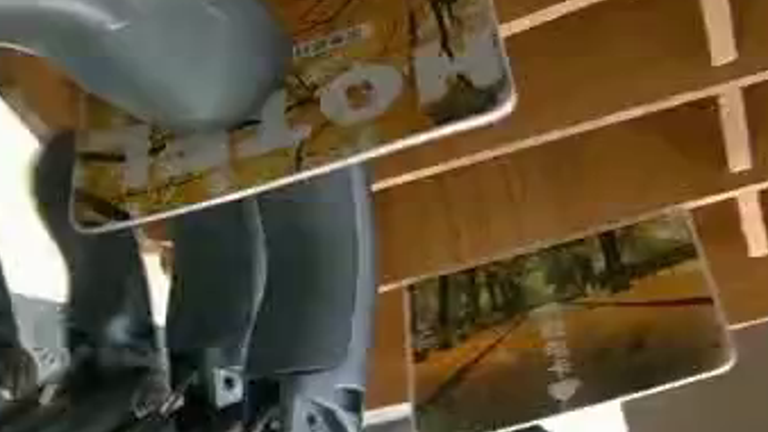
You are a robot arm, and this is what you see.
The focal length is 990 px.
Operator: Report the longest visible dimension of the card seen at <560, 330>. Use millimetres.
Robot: About 54 millimetres
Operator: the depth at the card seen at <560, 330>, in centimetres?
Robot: About 17.4 centimetres
